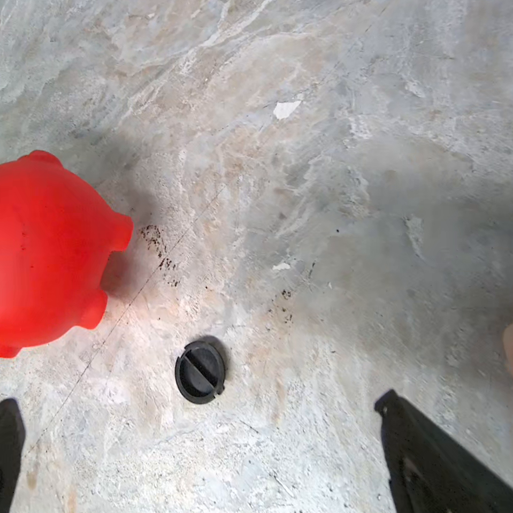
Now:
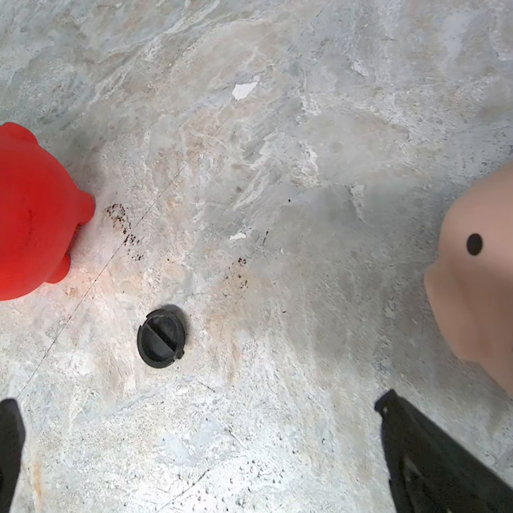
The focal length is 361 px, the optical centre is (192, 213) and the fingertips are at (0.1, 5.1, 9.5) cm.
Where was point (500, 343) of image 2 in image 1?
out of view
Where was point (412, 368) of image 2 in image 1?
[479, 424]
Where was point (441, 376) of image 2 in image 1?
out of view
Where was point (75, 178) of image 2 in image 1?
[107, 197]
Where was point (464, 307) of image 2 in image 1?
out of view
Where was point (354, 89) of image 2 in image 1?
[409, 112]
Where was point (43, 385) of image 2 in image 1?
[76, 411]
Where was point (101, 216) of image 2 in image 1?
[135, 237]
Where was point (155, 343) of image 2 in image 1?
[193, 376]
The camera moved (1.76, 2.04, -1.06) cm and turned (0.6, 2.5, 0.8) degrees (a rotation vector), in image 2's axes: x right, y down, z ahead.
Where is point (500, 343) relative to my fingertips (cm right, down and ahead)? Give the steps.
Same point in image 1: out of view, so can't triangulate
Depth ≈ 12.8 cm
Right of the camera ≈ 10.9 cm
Down from the camera ≈ 4.3 cm
From the fingertips = (right, down, depth) − fingertips = (10.9, 4.3, 12.8) − (0.1, 5.1, 9.5) = (10.8, -0.8, 3.3) cm
Between the fingers? no
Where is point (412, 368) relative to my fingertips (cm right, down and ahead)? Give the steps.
Same point in image 1: (479, 424)
Lens distortion: small
Corrected for the turn = (479, 424) rotated by (-0.6, -2.5, -0.8) degrees = (459, 418)
Parallax in y = 418 − 368 = 50 px
Pixels from centre = 418 − 213 = 205 px
Depth = (focal length × move down − pixels from centre × move ahead) ÷ parallax = (361 × 2.04 − 205 × (-1.06)) ÷ 50 = (736.44 − (-217.3)) ÷ 50 = 953.74 ÷ 50 = 19.1 cm
Right of the camera ≈ 11.6 cm
Down from the camera ≈ 7.7 cm
From the fingertips = (right, down, depth) − fingertips = (11.6, 7.7, 19.1) − (0.1, 5.1, 9.5) = (11.5, 2.6, 9.6) cm
Between the fingers? no
